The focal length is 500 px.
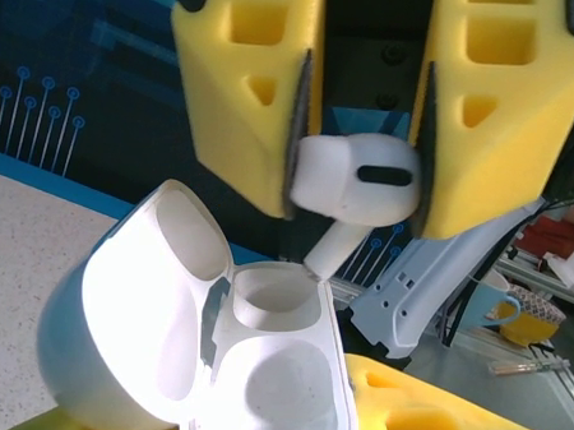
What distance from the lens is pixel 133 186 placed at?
766mm

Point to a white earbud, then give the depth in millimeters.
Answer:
[350,169], 77 millimeters

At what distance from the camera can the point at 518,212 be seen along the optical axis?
1.403 ft

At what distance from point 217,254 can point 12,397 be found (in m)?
0.435

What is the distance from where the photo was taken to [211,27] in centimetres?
8.6

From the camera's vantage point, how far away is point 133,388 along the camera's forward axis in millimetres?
50

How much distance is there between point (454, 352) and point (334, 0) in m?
0.782

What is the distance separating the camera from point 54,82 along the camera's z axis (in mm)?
688

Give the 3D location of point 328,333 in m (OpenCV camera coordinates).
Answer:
(0.007, 0.019, 0.080)

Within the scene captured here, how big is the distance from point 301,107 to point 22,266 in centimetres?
57.3

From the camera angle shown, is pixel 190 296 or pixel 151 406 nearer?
pixel 151 406

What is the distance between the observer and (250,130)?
0.259ft

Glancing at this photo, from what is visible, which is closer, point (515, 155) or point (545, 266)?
point (515, 155)

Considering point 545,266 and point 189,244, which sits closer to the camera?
point 189,244

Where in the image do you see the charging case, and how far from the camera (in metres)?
(268,415), 0.066 metres

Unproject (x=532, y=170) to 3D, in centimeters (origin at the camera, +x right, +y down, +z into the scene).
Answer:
(4.2, -0.8, 8.8)

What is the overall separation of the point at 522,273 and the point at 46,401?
3.575 feet

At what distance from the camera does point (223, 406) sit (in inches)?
2.58

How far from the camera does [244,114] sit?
7.9 cm
